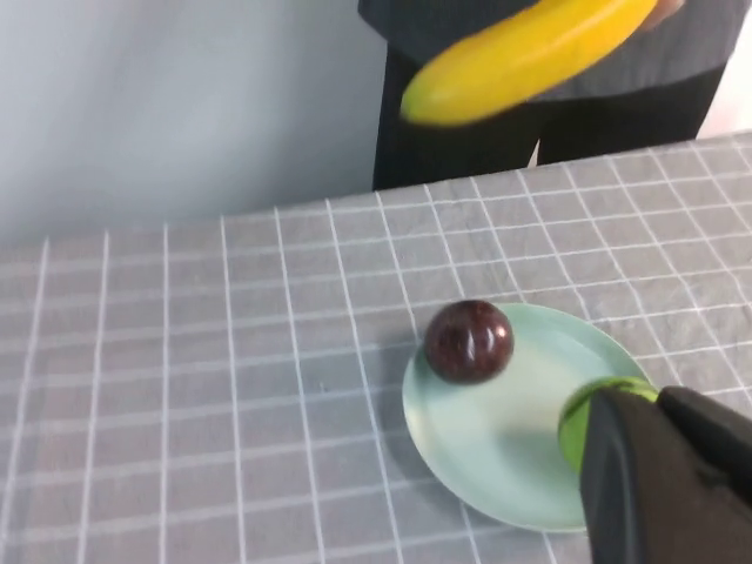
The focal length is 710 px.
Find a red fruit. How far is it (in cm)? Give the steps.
Position in the image: (469, 341)
Edges: (424, 347), (512, 337)
Size in the image = sqrt((512 - 424)^2 + (347 - 337)^2) = 89 px
True size ≈ 6.5 cm
Depth = focal length * true size / size in the image = 710 * 6.5 / 89 = 51.9 cm
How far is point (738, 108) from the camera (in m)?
0.901
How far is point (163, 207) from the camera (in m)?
0.986
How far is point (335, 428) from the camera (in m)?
0.518
